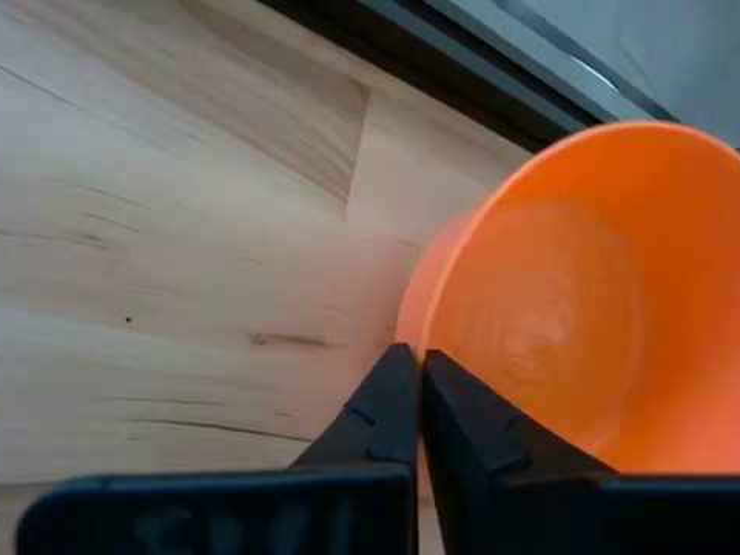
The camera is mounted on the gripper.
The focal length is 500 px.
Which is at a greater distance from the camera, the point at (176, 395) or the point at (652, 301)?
The point at (652, 301)
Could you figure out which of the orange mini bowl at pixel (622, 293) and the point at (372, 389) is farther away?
The orange mini bowl at pixel (622, 293)
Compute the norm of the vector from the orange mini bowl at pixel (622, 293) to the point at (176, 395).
Around 135 mm
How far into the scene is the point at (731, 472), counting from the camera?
Around 137 mm
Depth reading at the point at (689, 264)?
Around 151 mm
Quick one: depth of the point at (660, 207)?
Around 144 mm
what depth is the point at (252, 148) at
Around 135 mm
